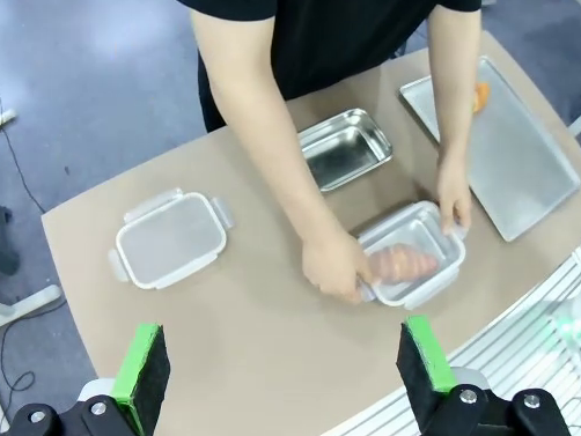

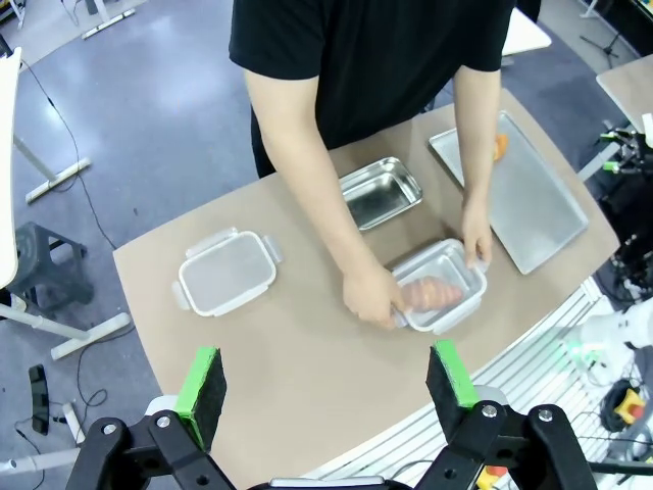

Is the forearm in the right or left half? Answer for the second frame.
right
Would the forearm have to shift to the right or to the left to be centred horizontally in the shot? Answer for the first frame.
left
